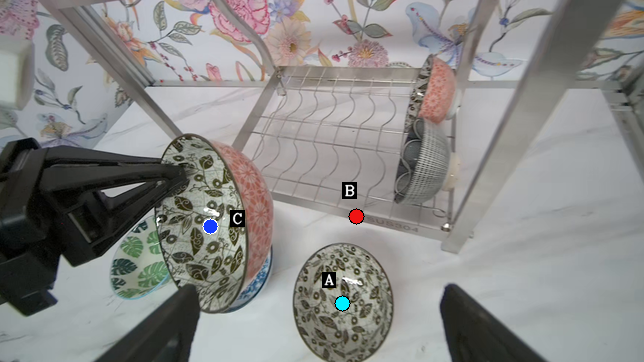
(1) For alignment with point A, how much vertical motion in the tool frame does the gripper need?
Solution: 21.2 centimeters down
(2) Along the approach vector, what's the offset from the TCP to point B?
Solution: 20.7 centimeters
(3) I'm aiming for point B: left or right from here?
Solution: right
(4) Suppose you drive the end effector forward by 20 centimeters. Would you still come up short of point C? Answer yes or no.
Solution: no
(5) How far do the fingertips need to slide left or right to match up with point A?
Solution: 3.4 centimeters to the right
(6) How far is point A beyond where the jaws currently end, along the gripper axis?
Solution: 14.1 centimeters
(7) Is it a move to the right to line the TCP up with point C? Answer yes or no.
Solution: no
